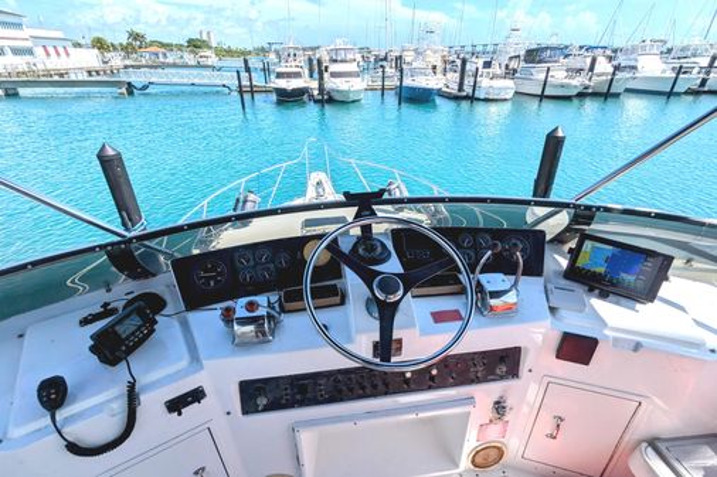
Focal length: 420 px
1. I'd like the real length of the switch panel seen at [376, 381], please.
66.8 cm
2. What's the depth of the vhf radio in this frame?
94.2 cm
